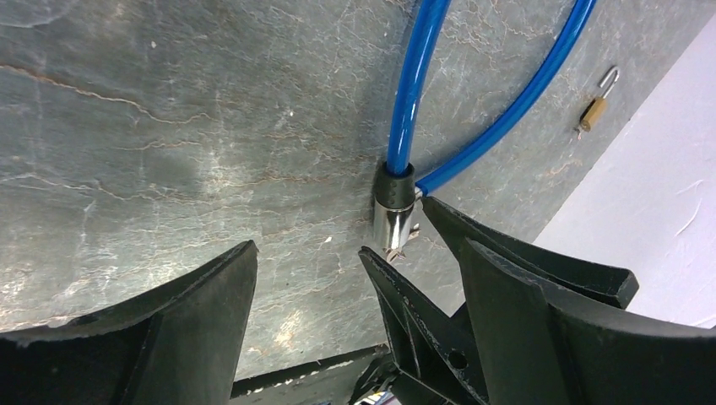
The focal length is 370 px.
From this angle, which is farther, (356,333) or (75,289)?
(356,333)

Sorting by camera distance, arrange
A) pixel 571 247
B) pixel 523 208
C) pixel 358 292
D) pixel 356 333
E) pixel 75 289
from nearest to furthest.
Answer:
pixel 75 289 → pixel 358 292 → pixel 356 333 → pixel 523 208 → pixel 571 247

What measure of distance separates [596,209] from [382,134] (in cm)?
62.2

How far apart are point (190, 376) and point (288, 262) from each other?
0.124m

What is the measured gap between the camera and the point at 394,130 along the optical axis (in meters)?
0.194

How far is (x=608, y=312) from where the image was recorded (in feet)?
0.258

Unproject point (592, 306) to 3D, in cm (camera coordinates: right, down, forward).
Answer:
(5.2, 2.3, 8.2)

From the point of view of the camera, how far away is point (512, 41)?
0.238 m

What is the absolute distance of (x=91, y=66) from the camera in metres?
0.101

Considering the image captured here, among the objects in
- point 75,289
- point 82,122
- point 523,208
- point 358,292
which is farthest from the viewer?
point 523,208

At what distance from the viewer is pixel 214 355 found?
0.341 ft

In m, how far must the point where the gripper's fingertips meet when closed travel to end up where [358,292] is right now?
0.160

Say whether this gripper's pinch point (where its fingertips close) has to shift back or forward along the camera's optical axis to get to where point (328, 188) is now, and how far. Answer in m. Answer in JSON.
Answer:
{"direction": "forward", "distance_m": 0.051}

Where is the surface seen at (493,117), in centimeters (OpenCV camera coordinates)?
(10.0, -6.7, 28.2)

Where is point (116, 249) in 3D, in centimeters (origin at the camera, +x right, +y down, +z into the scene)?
(-9.4, 1.7, 13.8)

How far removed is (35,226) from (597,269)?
0.791ft

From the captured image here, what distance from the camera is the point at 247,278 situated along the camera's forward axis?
0.136 m

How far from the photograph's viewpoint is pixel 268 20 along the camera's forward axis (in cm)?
12.6

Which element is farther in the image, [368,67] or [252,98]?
[368,67]

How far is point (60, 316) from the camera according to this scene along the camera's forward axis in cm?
13.8

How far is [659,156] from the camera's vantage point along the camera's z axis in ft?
2.063

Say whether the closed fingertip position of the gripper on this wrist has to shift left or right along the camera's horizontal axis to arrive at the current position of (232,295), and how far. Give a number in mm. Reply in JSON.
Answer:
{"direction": "left", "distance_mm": 41}

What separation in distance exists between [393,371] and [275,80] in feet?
1.401

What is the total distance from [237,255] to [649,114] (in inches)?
30.46

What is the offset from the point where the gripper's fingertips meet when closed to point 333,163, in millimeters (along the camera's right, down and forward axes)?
(-14, -39, 41)

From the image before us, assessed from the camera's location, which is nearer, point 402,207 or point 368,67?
point 368,67
